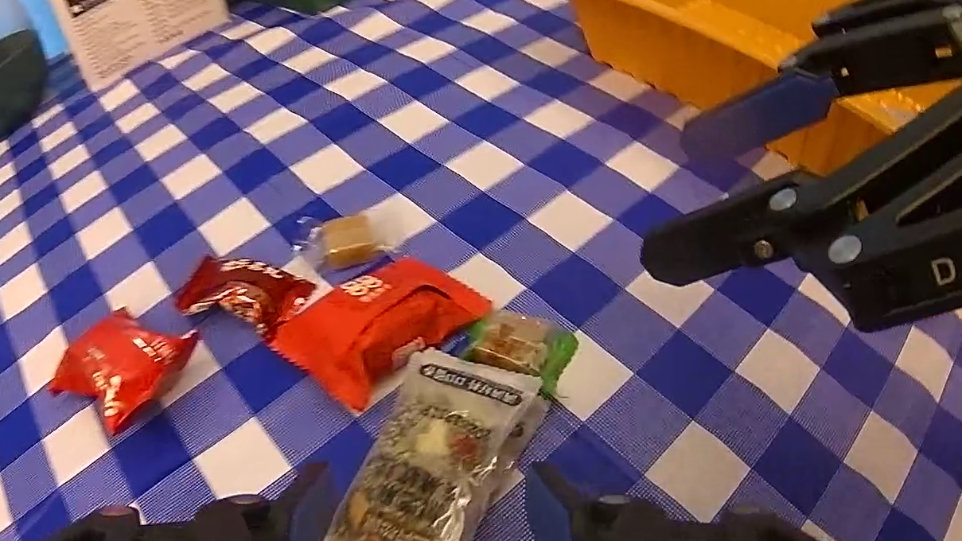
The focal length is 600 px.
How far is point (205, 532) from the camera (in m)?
0.09
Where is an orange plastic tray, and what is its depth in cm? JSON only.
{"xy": [717, 13], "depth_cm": 36.1}
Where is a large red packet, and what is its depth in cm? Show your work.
Location: (364, 329)
Endpoints: (347, 281), (408, 358)
Span in pixels = sqrt((408 - 347)^2 + (358 - 281)^2) = 98 px
True span: about 3.5 cm
Depth = focal length * true span / span in pixels = 600 * 3.5 / 98 = 21.4 cm
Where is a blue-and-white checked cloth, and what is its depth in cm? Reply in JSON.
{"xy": [447, 103], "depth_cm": 30.9}
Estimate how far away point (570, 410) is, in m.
0.20
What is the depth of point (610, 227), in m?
0.24
